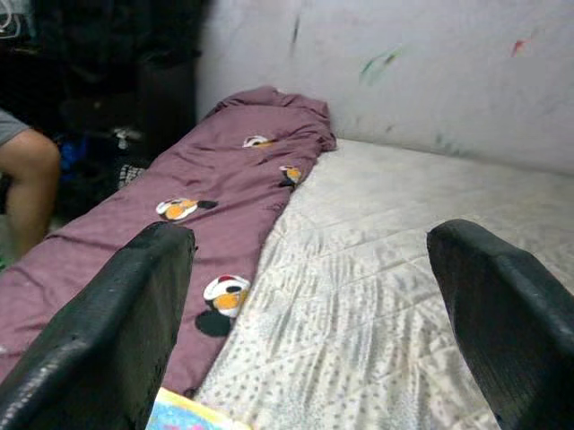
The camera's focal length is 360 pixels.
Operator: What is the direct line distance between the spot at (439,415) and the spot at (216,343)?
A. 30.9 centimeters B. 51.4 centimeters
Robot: A
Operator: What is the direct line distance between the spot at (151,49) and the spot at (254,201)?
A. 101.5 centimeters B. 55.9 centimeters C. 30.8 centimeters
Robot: B
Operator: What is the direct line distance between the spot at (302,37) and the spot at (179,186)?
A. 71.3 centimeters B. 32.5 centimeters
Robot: A
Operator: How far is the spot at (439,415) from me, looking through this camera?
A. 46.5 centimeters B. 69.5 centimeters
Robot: A
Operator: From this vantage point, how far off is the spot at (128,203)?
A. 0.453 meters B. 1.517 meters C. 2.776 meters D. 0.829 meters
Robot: D
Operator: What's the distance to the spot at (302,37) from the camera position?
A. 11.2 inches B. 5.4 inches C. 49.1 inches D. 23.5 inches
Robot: C
